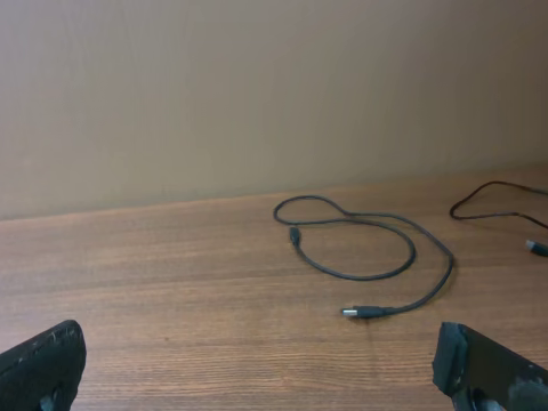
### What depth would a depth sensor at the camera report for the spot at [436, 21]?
~0.530 m.

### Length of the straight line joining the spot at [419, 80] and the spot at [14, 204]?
~0.735 m.

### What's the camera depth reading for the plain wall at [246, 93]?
~0.578 m.

